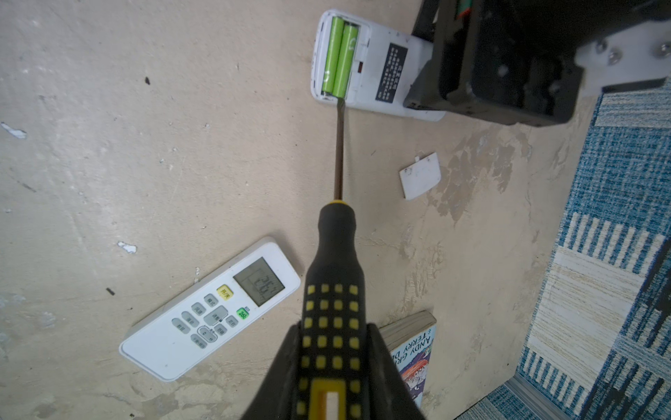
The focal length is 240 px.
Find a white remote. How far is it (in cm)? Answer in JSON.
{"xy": [192, 326], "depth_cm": 18.3}
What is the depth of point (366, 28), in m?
0.171
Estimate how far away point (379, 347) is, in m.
0.071
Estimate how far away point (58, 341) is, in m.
0.164
